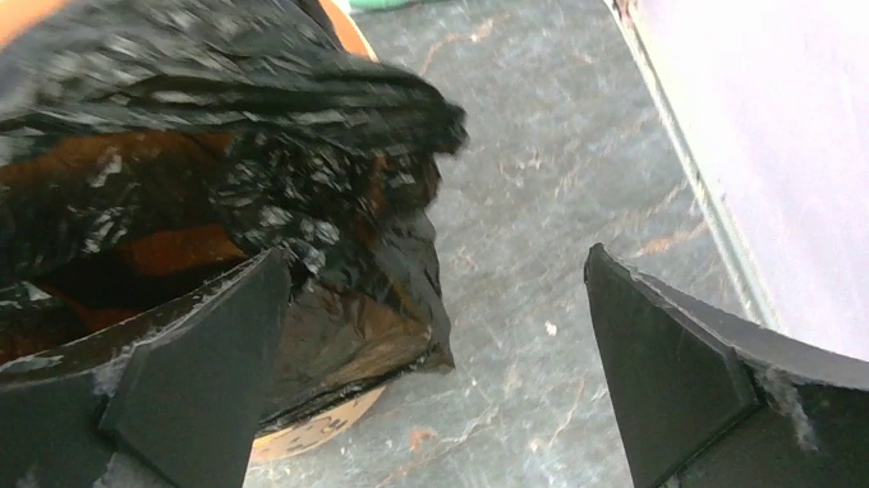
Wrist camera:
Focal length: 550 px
> How far is the black trash bag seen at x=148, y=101 from where the fingertips are? A rough figure will do.
8 centimetres
